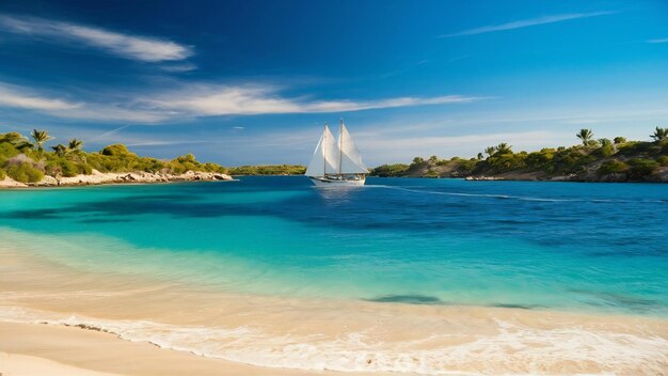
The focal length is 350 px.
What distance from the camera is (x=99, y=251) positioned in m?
17.7

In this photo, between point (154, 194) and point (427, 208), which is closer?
point (427, 208)

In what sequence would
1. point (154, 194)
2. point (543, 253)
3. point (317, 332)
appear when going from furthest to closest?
point (154, 194), point (543, 253), point (317, 332)

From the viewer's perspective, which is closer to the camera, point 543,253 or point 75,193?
point 543,253

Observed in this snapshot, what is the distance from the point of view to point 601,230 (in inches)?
1025

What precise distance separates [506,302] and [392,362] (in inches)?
223

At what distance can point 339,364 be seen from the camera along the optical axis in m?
5.98

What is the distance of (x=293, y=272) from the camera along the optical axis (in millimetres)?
13805

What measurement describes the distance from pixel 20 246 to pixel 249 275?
47.0ft

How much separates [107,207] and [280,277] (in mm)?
37860

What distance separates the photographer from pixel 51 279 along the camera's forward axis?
12.0 metres

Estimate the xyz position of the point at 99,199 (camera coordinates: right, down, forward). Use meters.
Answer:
(-35.54, 1.70, 53.84)

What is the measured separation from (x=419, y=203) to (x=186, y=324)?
45990mm

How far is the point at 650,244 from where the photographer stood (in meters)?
20.5

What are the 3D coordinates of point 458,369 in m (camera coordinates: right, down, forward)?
(2.09, 3.05, 5.98)

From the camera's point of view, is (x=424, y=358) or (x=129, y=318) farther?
(x=129, y=318)

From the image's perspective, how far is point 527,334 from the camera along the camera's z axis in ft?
24.8

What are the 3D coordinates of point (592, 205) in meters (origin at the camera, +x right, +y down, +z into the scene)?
(32.77, 2.23, 44.94)

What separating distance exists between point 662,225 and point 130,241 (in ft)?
125

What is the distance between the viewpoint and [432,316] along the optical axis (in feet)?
29.0

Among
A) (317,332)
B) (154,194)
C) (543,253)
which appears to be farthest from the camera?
(154,194)

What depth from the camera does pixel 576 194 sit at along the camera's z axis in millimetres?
64312

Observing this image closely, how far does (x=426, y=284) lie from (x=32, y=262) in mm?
16079
